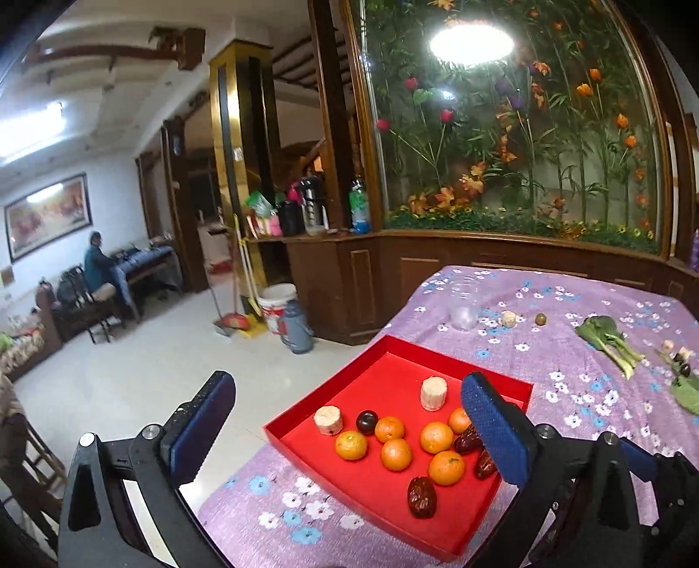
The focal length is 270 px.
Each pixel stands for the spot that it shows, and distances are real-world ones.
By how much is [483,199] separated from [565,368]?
3.852 ft

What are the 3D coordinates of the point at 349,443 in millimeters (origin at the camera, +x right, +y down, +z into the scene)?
(1, 152, 245)

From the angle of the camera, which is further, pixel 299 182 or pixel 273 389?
pixel 299 182

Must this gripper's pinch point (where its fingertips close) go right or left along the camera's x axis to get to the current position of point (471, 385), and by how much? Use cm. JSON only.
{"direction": "right", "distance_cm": 5.1}

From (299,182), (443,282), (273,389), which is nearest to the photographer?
(443,282)

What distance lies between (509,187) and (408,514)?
4.723ft

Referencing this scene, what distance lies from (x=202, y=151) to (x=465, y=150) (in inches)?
186.69

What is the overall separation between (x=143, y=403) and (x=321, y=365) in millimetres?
1335

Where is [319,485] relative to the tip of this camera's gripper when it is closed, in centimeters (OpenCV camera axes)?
(-3.0, 15.9, 9.1)

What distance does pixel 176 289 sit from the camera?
135.20 inches

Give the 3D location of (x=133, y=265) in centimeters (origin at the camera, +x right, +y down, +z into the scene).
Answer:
(-267.1, -36.2, 253.7)

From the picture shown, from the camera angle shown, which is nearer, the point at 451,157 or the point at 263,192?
the point at 451,157

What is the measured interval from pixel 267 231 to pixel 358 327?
0.958 meters

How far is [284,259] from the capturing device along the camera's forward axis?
7.473 feet

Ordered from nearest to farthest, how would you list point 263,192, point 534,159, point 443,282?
point 443,282 → point 534,159 → point 263,192

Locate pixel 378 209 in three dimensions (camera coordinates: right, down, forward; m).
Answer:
(0.176, -0.500, 1.528)

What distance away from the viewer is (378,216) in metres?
1.541

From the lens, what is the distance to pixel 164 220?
3760mm

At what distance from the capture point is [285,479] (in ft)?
0.765

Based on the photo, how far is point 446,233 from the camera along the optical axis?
133.0 cm

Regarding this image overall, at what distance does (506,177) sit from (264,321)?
203.4 centimetres

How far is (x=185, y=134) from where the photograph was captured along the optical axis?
10.259 feet

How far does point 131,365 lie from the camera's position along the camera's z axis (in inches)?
70.42

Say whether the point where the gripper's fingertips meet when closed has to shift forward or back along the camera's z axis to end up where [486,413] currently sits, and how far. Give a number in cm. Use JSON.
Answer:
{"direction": "back", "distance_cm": 4.8}

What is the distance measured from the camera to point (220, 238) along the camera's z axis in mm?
4146

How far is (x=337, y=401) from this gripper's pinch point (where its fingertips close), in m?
0.226
